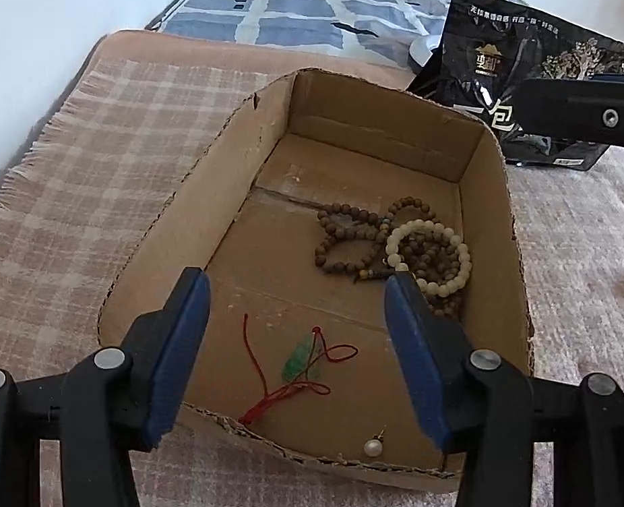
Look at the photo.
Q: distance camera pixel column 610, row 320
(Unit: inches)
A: 10.1
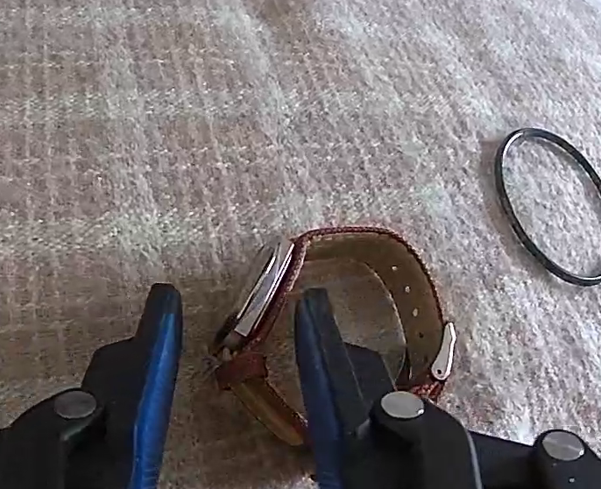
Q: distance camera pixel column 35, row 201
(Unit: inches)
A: 5.0
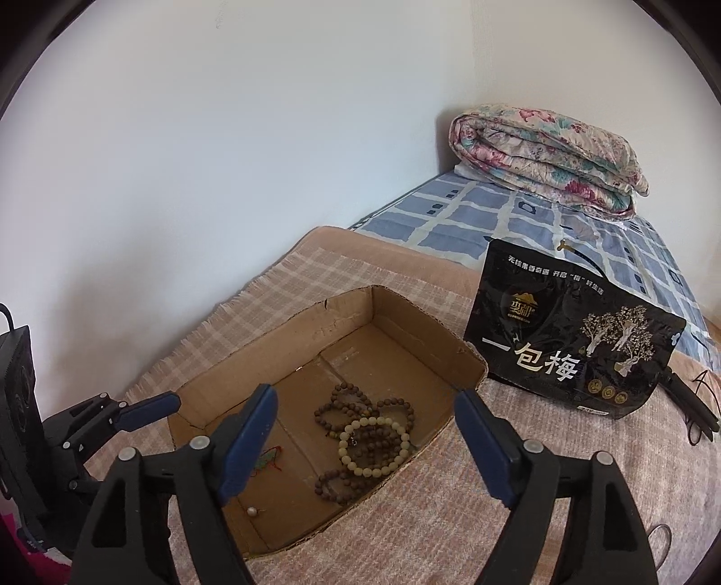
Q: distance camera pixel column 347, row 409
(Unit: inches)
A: 10.2
